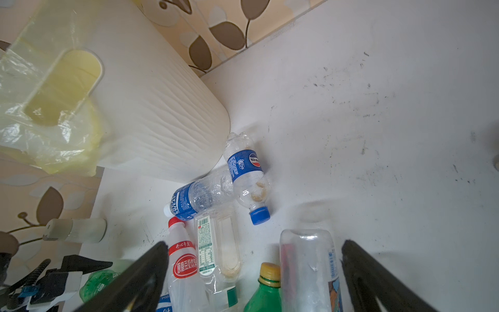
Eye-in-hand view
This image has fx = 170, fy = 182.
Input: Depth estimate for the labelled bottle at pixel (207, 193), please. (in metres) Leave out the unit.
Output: 0.307
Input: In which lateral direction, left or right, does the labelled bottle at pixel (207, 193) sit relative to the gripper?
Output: left
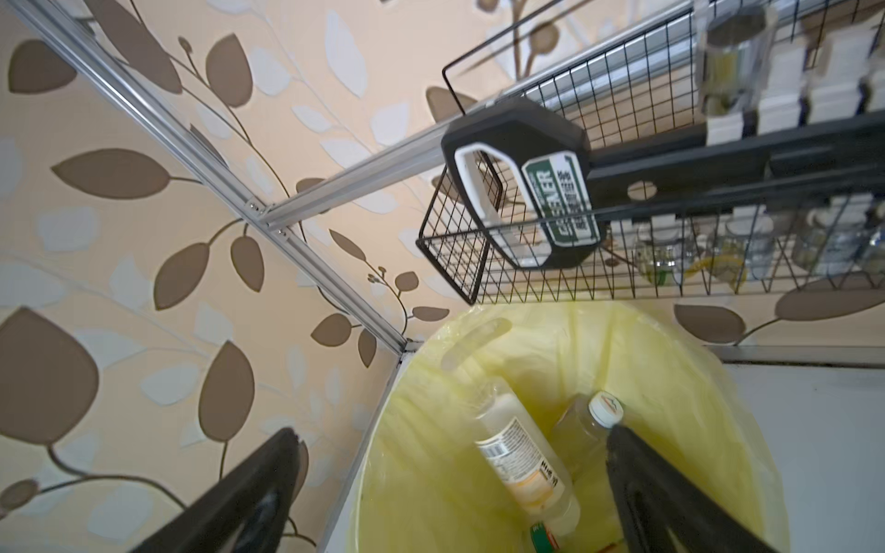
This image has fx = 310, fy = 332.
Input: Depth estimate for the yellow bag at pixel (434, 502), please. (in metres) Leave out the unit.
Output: 0.298
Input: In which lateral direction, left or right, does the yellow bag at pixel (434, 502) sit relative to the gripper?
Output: left
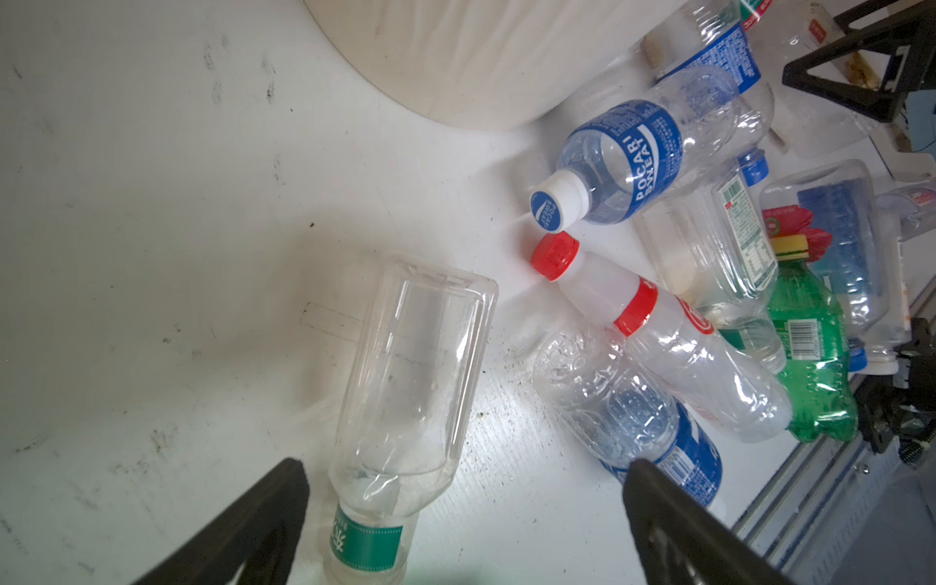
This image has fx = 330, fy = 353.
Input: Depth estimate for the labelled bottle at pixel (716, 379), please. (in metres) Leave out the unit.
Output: 0.212
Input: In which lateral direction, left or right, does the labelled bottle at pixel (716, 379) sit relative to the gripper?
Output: right
